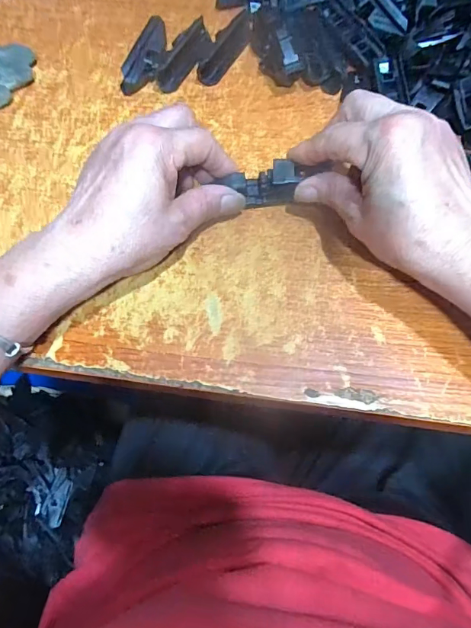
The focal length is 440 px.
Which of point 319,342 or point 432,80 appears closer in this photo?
point 319,342

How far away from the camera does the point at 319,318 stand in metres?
0.286

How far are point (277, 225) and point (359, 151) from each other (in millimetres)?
85

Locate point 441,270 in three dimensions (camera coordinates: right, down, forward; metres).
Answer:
(0.107, -0.022, 0.230)

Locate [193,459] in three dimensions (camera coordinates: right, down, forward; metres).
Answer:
(-0.038, 0.133, 0.404)

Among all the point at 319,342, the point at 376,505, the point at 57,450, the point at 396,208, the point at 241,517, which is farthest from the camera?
the point at 57,450

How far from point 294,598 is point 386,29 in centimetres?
41.5

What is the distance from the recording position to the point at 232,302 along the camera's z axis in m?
0.292

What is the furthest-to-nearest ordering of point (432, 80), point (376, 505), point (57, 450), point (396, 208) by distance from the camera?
point (57, 450) > point (376, 505) > point (432, 80) > point (396, 208)

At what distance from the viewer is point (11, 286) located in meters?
0.233

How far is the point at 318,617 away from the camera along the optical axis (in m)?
0.237

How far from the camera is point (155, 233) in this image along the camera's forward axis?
10.24 inches

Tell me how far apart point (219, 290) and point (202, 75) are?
193 millimetres

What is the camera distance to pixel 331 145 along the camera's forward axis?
0.260m

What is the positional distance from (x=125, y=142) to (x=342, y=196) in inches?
5.18

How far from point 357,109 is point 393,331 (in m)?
0.137

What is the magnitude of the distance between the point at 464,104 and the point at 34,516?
0.755m

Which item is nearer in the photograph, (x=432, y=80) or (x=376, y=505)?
(x=432, y=80)

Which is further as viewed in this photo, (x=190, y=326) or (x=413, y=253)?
(x=190, y=326)

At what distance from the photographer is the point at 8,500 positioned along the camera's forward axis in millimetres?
697

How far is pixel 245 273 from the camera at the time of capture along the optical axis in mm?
301

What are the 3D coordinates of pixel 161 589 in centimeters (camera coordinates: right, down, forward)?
(-4.6, 16.9, 27.0)

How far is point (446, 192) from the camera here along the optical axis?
22.6 centimetres
